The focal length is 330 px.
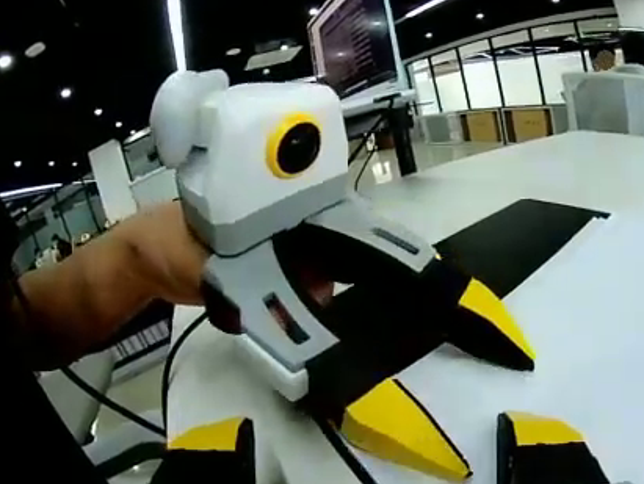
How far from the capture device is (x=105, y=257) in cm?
18.6

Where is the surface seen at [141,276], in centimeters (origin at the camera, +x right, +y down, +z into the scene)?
(-11.5, 1.8, 18.7)

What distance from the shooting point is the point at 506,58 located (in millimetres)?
4452

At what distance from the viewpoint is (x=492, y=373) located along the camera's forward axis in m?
0.13

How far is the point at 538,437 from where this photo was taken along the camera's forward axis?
6.5 cm

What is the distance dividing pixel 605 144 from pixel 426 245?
756 millimetres

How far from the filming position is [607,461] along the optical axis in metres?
0.06

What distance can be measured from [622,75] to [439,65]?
566.4 centimetres

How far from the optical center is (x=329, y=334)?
11.7cm

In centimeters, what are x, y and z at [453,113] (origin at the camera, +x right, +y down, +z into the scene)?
(233.3, -245.7, 547.7)

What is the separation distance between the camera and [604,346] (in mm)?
111

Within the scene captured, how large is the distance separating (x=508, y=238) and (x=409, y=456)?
22.0 centimetres

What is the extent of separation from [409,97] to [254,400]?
409 millimetres

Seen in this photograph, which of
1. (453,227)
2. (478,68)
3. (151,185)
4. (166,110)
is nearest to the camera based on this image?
(166,110)

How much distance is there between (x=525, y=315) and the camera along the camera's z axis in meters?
0.16

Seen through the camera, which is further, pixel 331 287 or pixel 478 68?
pixel 478 68

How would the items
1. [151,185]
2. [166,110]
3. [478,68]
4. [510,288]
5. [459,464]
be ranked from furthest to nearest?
[478,68] → [151,185] → [510,288] → [166,110] → [459,464]

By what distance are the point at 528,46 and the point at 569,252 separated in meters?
6.10

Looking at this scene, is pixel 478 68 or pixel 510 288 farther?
pixel 478 68

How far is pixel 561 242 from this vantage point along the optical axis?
8.59 inches

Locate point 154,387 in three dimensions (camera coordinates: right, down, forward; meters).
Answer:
(-0.917, 0.723, 1.465)

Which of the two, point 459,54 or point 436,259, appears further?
point 459,54

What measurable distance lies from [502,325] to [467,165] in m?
0.55
